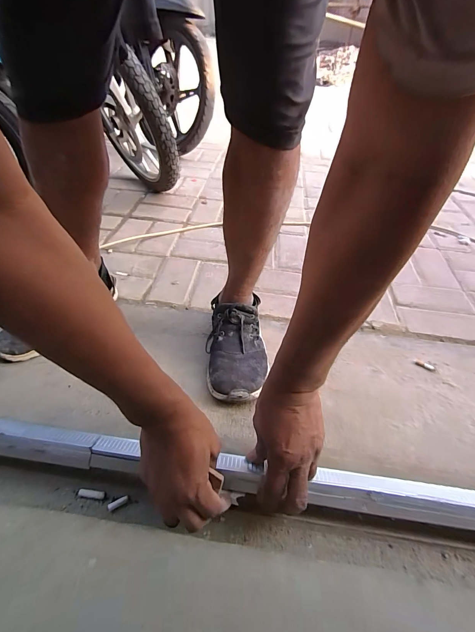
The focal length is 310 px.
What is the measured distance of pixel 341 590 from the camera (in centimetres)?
30.8

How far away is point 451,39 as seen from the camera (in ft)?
0.463

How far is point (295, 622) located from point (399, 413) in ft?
1.191

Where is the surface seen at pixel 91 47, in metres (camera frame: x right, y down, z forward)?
(-0.196, -0.361, 0.395)

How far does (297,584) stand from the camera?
307 millimetres

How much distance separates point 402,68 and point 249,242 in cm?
37.7

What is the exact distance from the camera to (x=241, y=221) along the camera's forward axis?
0.508 metres

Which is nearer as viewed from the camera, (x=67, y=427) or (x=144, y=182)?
(x=67, y=427)

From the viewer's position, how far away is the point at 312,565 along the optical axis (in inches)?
12.68

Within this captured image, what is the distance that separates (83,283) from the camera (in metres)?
0.270

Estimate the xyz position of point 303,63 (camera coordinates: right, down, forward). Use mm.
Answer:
(78, -299, 357)

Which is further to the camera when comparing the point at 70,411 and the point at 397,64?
the point at 70,411

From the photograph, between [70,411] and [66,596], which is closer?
[66,596]

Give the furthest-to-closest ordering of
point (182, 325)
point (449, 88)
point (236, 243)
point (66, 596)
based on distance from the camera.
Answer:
point (182, 325) → point (236, 243) → point (66, 596) → point (449, 88)

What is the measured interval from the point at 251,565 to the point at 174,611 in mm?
80

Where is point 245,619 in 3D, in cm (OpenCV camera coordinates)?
(0.7, 27.7, 29.0)

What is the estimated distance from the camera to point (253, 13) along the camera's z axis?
0.340 m

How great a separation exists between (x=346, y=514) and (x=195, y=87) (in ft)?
5.334

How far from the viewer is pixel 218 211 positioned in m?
1.128

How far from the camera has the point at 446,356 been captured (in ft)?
2.254

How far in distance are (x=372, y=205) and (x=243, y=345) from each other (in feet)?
1.268

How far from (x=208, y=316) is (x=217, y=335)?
0.525ft

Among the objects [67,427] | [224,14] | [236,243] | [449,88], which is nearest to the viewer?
[449,88]
